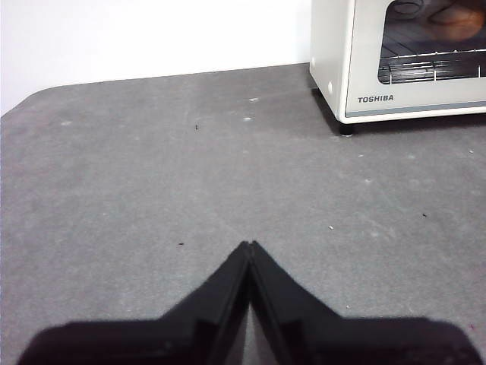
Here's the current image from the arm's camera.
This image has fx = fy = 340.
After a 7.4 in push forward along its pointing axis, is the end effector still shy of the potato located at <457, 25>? Yes.
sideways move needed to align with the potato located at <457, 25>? Right: 8.5 in.
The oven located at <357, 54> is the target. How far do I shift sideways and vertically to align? Right: 4.5 in, up: 2.8 in.
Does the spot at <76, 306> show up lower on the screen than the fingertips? Yes.
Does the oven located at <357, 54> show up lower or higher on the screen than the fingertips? Higher.
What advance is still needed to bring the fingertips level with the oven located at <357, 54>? 11.5 in.
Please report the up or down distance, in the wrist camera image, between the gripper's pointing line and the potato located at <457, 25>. Up: 3.9 in.
